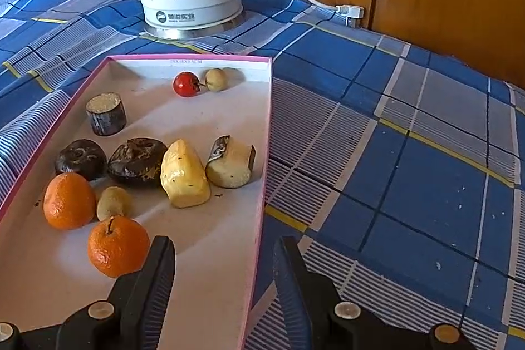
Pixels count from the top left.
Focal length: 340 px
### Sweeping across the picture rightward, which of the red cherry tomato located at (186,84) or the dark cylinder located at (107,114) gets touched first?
the dark cylinder

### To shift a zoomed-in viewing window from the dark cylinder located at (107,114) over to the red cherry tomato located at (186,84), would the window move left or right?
right

